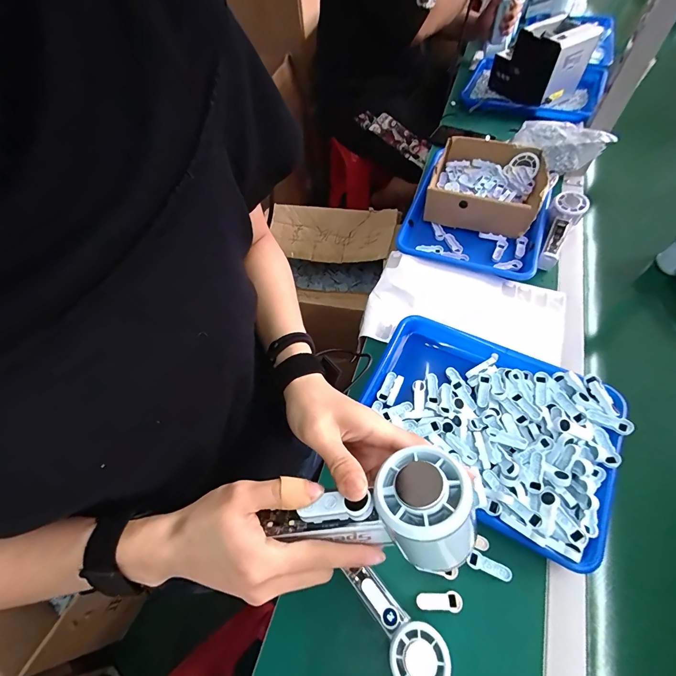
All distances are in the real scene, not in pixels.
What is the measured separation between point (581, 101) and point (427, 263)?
73.0 centimetres

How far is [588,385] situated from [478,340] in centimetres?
15.8

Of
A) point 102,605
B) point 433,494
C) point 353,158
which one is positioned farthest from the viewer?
point 353,158

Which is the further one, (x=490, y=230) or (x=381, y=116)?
(x=381, y=116)

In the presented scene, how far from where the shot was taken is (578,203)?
628 millimetres

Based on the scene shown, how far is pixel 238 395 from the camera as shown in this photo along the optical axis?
0.858 ft

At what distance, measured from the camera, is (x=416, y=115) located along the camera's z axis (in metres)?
1.074

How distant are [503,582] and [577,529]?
10.6 centimetres

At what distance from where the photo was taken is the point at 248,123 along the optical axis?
23.1 cm

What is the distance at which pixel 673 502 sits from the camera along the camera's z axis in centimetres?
64.6

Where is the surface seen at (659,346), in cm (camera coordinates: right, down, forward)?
(64.6, 1.8, 68.3)

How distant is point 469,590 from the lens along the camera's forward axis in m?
0.405

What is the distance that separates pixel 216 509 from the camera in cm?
22.0

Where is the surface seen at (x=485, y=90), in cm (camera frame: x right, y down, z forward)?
(43.5, -73.0, 100.2)

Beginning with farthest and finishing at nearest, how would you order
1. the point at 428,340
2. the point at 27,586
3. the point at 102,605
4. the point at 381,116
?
the point at 381,116
the point at 102,605
the point at 428,340
the point at 27,586

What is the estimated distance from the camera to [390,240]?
0.996 meters

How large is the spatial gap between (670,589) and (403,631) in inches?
26.12

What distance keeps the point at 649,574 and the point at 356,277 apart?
1.004 meters

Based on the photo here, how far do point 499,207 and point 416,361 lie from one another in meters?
0.316

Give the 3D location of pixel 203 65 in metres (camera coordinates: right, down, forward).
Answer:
(-0.069, -0.140, 0.175)

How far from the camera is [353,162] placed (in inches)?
53.40

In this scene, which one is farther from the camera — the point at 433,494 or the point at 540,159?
the point at 540,159

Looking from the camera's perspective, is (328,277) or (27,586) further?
(328,277)
